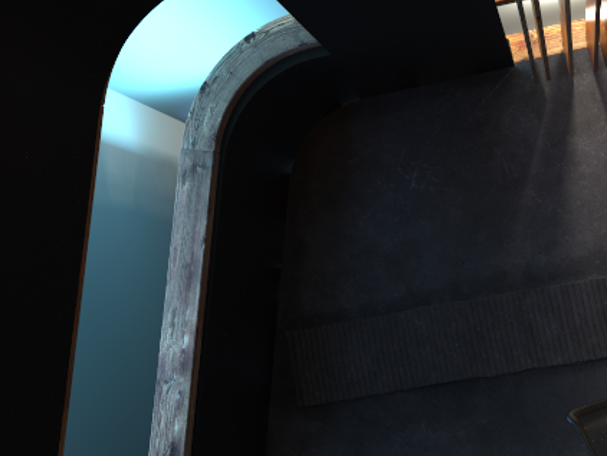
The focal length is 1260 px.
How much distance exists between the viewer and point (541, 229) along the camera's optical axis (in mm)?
7703

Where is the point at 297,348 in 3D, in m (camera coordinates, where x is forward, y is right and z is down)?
(7.95, -0.04, 0.72)

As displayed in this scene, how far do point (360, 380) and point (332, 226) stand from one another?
93cm

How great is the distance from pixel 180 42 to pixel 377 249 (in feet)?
5.77

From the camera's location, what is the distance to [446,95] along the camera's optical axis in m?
7.86

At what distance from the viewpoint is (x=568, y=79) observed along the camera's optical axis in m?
7.71

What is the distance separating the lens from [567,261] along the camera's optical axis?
7662 mm

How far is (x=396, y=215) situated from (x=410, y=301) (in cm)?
52

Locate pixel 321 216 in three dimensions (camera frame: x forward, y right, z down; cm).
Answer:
(799, 11, -8)

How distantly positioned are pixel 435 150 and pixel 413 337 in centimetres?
113

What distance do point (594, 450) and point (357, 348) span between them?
304cm

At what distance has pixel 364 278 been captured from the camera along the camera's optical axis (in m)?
7.91

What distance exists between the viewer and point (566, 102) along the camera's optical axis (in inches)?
303

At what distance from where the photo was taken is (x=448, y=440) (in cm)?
776

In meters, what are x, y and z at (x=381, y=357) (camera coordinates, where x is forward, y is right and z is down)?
(7.84, 0.47, 0.75)

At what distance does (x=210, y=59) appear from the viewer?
328 inches

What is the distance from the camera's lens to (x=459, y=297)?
25.5 feet

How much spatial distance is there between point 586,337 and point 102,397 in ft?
9.30
